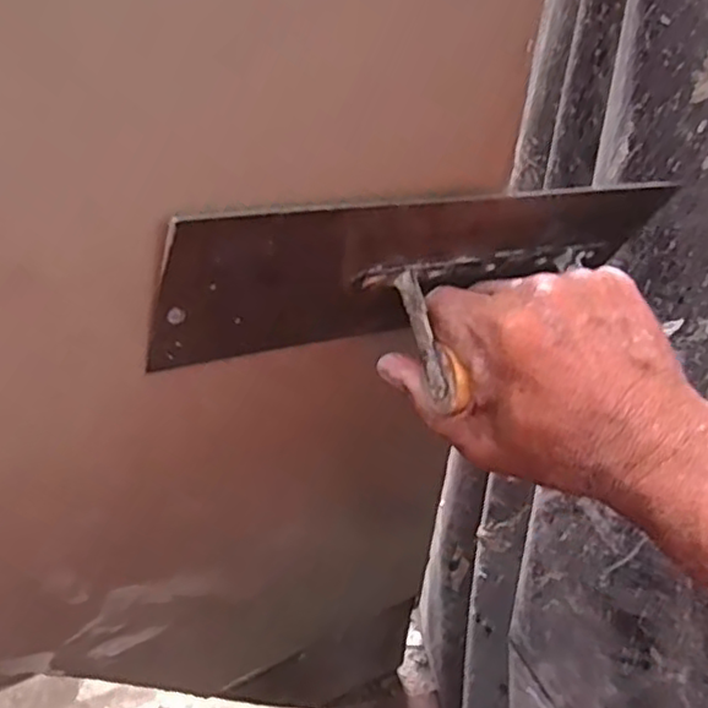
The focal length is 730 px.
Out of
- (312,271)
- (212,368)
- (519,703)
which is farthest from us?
(519,703)

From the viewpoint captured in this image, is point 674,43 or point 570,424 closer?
point 570,424

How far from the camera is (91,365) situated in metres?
0.29

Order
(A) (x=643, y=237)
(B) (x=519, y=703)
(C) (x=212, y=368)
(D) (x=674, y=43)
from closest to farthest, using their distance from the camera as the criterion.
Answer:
(C) (x=212, y=368)
(D) (x=674, y=43)
(A) (x=643, y=237)
(B) (x=519, y=703)

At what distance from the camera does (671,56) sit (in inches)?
18.91

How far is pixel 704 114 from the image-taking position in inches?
19.03

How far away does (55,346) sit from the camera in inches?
10.79

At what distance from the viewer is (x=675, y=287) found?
551 millimetres

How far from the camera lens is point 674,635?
0.70 metres

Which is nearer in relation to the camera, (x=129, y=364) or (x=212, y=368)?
(x=129, y=364)

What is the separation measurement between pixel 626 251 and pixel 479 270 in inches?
10.59

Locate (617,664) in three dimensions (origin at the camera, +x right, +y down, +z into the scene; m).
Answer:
(0.292, 0.343, 0.788)

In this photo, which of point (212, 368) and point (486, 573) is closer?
point (212, 368)

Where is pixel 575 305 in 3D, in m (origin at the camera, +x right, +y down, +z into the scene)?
(0.088, -0.019, 0.291)

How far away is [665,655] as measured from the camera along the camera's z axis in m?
0.72

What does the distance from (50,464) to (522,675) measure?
3.107 feet

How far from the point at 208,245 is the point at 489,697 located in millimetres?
1495

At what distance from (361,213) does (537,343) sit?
84 mm

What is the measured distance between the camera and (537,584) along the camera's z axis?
36.48 inches

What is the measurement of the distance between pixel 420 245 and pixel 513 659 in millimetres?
976

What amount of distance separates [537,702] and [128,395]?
3.236 ft

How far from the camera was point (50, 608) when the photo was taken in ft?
1.71

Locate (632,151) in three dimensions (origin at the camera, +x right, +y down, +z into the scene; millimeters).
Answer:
(201, -146, 527)
